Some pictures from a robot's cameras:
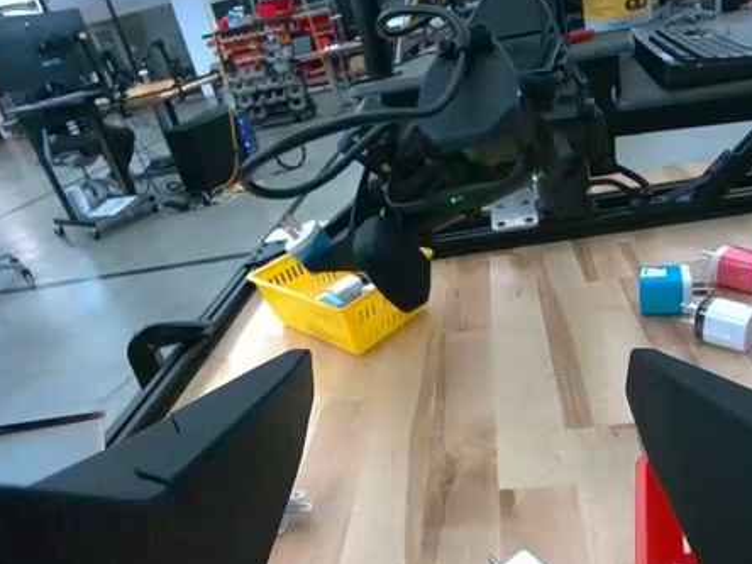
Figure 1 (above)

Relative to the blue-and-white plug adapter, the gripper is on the left.
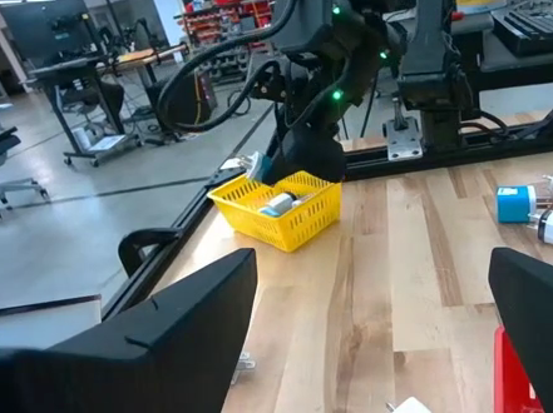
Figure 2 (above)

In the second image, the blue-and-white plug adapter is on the right.
